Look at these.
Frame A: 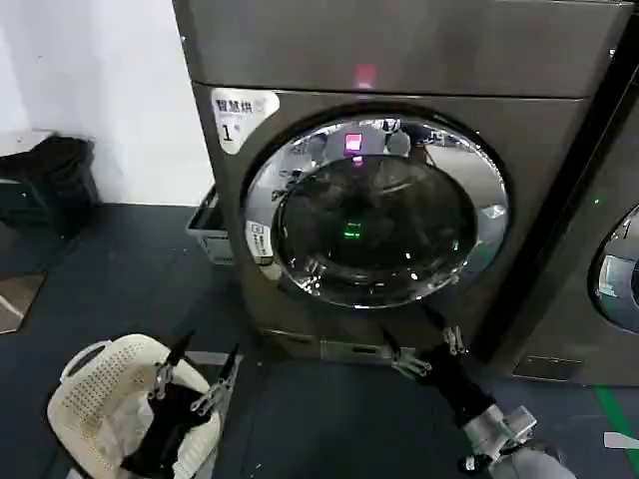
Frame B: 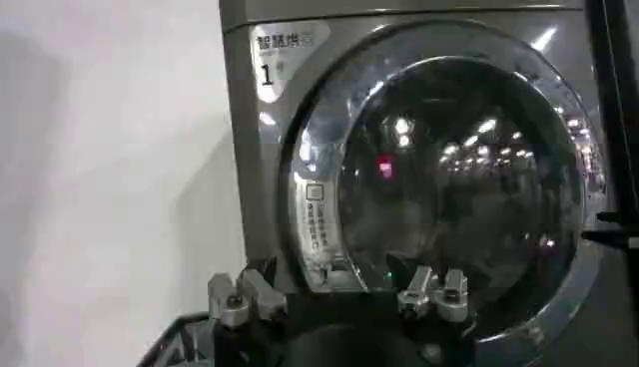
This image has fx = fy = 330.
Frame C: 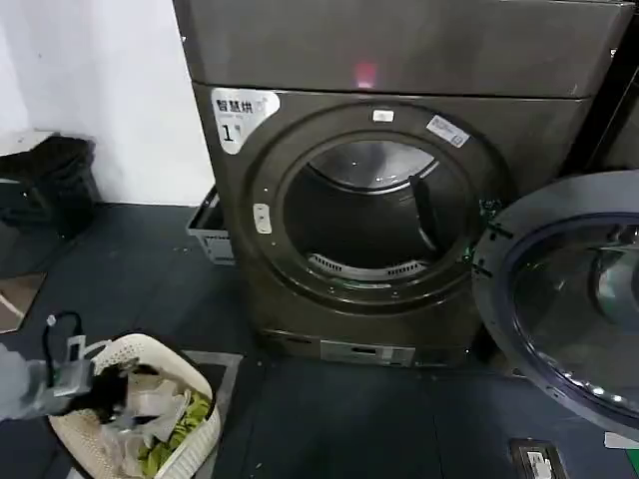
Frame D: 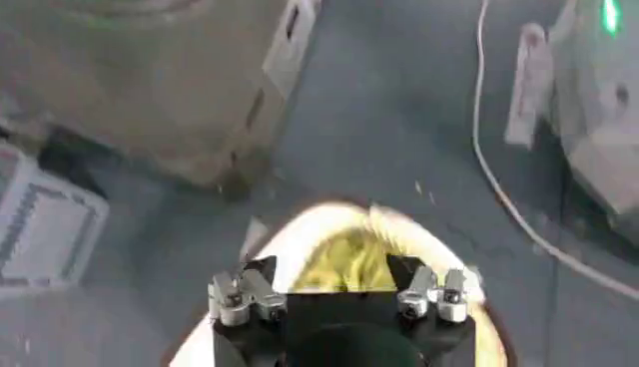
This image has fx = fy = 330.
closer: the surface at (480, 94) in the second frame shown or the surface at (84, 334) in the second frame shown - The surface at (480, 94) in the second frame shown
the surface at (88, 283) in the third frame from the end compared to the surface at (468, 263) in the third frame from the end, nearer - The surface at (468, 263) in the third frame from the end
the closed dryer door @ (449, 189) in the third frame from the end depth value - 22.9 in
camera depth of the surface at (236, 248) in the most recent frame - 19.5 in
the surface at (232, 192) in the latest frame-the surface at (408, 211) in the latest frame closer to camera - The surface at (408, 211) in the latest frame
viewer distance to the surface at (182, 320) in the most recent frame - 19.1 in
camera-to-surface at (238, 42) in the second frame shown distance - 20.6 in
